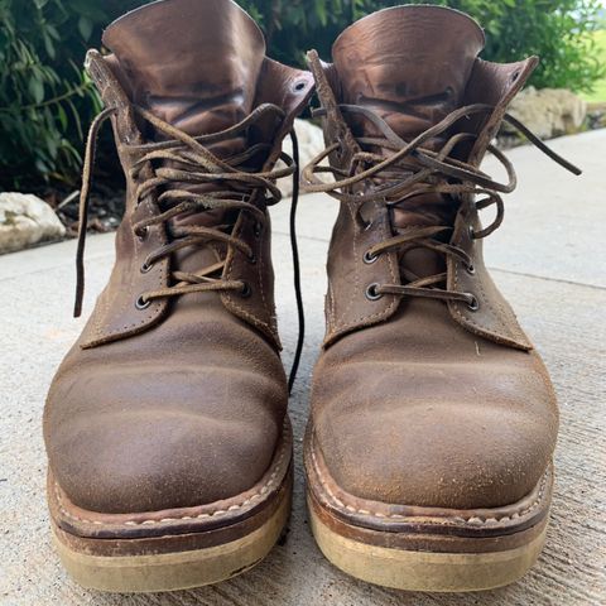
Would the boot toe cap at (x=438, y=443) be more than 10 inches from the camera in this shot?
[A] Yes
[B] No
A
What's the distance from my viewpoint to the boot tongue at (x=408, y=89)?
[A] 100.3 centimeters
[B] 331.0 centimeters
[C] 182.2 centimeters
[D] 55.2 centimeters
D
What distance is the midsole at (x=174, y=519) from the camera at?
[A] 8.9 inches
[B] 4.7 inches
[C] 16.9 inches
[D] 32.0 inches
C
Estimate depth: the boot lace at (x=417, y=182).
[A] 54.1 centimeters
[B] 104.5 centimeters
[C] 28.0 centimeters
A
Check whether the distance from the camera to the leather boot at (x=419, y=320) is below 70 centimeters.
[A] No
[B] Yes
B
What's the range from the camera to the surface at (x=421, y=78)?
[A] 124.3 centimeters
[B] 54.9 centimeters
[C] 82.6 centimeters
B
